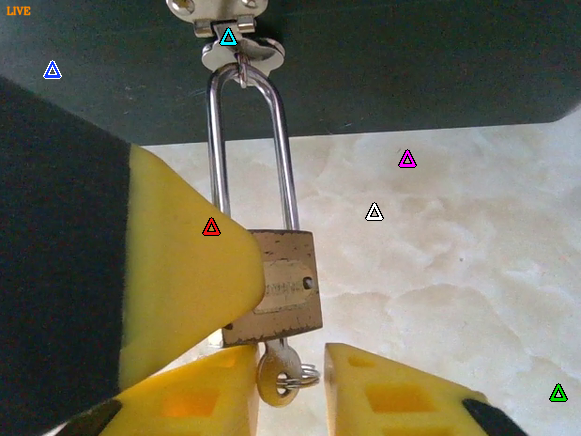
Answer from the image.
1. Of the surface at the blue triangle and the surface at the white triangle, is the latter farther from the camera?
yes
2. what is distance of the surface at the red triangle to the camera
2.5 inches
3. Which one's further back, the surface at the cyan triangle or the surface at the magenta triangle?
the surface at the magenta triangle
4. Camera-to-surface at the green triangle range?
4.8 inches
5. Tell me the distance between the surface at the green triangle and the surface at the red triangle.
5.2 inches
